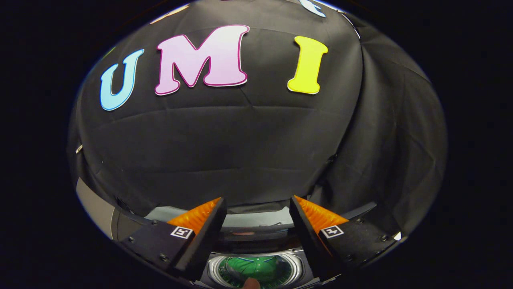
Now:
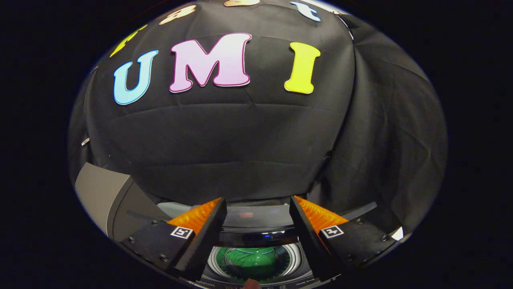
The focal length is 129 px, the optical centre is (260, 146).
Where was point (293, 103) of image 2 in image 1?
[296, 105]
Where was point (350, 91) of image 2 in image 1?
[357, 92]
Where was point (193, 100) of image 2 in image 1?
[182, 103]
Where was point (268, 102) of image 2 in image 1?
[268, 104]
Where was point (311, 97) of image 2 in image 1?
[316, 98]
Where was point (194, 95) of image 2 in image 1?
[183, 98]
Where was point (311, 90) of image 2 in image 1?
[316, 91]
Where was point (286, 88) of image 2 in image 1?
[289, 88]
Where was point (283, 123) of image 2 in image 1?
[284, 127]
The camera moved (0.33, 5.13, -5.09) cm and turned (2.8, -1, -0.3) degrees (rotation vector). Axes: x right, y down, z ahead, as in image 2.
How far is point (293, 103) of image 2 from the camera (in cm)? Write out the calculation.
Same point in image 1: (296, 105)
Lens distortion: too large to triangulate
Depth ≈ 48.8 cm
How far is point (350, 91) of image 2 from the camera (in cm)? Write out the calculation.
Same point in image 1: (357, 92)
Lens distortion: too large to triangulate
Depth ≈ 46.4 cm
